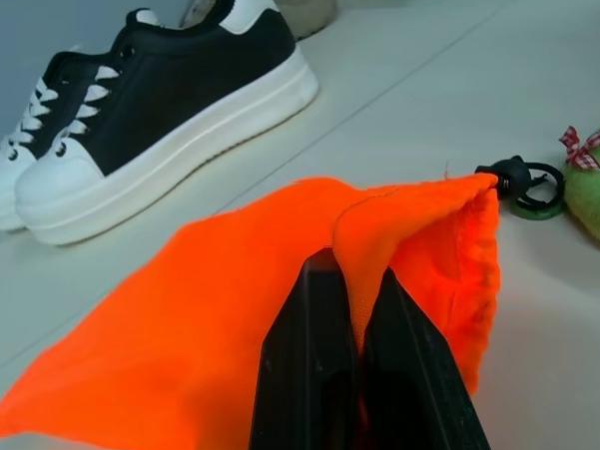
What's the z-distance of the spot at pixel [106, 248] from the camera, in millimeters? Approximately 276 millimeters.
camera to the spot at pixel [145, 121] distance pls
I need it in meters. The depth is 0.284 meters.
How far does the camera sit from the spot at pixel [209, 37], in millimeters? The depth is 275 millimeters.
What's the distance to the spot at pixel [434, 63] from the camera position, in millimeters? 290 millimeters or so.
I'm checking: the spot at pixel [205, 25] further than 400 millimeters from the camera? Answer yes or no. no
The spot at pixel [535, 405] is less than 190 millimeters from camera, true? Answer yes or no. yes
